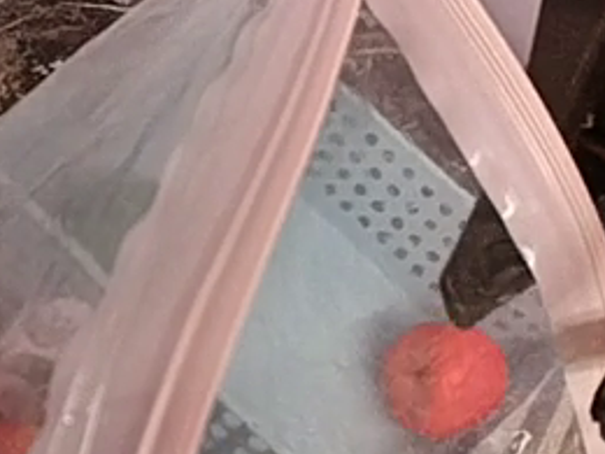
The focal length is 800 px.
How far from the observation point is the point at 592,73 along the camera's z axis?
13.9 cm

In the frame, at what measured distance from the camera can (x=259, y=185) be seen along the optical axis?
8.9 cm

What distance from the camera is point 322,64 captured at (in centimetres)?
9.5

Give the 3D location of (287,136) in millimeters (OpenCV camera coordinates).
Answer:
(-2, -10, 91)

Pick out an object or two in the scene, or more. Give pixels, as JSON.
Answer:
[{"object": "pale pink zipper", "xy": [210, 308]}]

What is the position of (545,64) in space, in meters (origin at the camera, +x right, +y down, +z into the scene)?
(0.045, -0.029, 0.141)

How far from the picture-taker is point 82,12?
514 millimetres

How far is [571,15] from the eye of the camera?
0.14m

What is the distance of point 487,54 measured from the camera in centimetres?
11.7

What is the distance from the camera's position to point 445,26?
11.6cm

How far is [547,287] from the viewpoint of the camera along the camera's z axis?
0.13m
